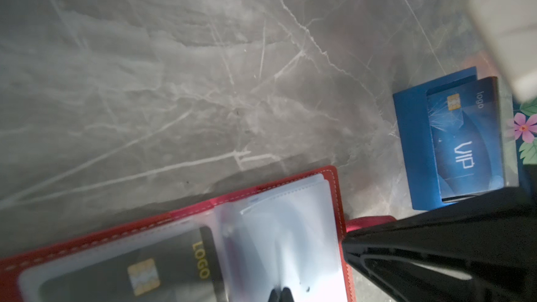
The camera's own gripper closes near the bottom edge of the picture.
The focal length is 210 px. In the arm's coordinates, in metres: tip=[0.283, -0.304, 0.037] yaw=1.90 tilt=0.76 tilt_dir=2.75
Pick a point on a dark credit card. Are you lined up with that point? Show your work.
Dark credit card: at (126, 299)
Spot straight below the gripper: (269, 283)
Offset right in the image ~ -0.061 m
Offset up in the image ~ 0.008 m (measured parallel to the ground, though from here the point appears below the landing spot)
Image right, in the arm's axes = (cos(yaw), sin(yaw)) = (cos(1.90), sin(1.90)) = (-0.323, 0.946)
Image up, in the arm's axes = (-sin(yaw), cos(yaw)) = (-0.946, -0.323)
Move = offset right * image right + offset up * image up = -0.061 * (-0.323, 0.946) + 0.008 * (-0.946, -0.323) = (0.012, -0.060) m
Target = tip + move = (0.283, -0.304) + (0.012, -0.060) = (0.295, -0.364) m
Distance to move = sqrt(0.012**2 + (-0.060)**2) = 0.061 m
Lined up (within 0.02 m)? 0.061 >= 0.02, so no
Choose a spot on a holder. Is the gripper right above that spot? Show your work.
Holder: at (270, 188)
Spot straight below the gripper: (269, 283)
Offset right in the image ~ 0.001 m
Offset up in the image ~ 0.047 m
Image right, in the arm's axes = (cos(yaw), sin(yaw)) = (cos(1.90), sin(1.90)) = (-0.323, 0.946)
Image up, in the arm's axes = (-sin(yaw), cos(yaw)) = (-0.946, -0.323)
Move = offset right * image right + offset up * image up = 0.001 * (-0.323, 0.946) + 0.047 * (-0.946, -0.323) = (-0.045, -0.014) m
Target = tip + move = (0.283, -0.304) + (-0.045, -0.014) = (0.238, -0.318) m
Distance to move = sqrt((-0.045)**2 + (-0.014)**2) = 0.047 m
Lined up (within 0.02 m)? 0.047 >= 0.02, so no
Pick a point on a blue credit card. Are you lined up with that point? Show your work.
Blue credit card: at (465, 139)
Spot straight below the gripper: (269, 283)
Offset right in the image ~ 0.161 m
Offset up in the image ~ 0.087 m
Image right, in the arm's axes = (cos(yaw), sin(yaw)) = (cos(1.90), sin(1.90)) = (-0.323, 0.946)
Image up, in the arm's axes = (-sin(yaw), cos(yaw)) = (-0.946, -0.323)
Move = offset right * image right + offset up * image up = 0.161 * (-0.323, 0.946) + 0.087 * (-0.946, -0.323) = (-0.134, 0.124) m
Target = tip + move = (0.283, -0.304) + (-0.134, 0.124) = (0.149, -0.180) m
Distance to move = sqrt((-0.134)**2 + 0.124**2) = 0.183 m
Lined up (within 0.02 m)? 0.183 >= 0.02, so no
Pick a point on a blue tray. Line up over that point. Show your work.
Blue tray: at (411, 139)
Spot straight below the gripper: (269, 283)
Offset right in the image ~ 0.136 m
Offset up in the image ~ 0.090 m
Image right, in the arm's axes = (cos(yaw), sin(yaw)) = (cos(1.90), sin(1.90)) = (-0.323, 0.946)
Image up, in the arm's axes = (-sin(yaw), cos(yaw)) = (-0.946, -0.323)
Move = offset right * image right + offset up * image up = 0.136 * (-0.323, 0.946) + 0.090 * (-0.946, -0.323) = (-0.129, 0.100) m
Target = tip + move = (0.283, -0.304) + (-0.129, 0.100) = (0.154, -0.204) m
Distance to move = sqrt((-0.129)**2 + 0.100**2) = 0.163 m
Already lined up (within 0.02 m)? 0.163 >= 0.02, so no
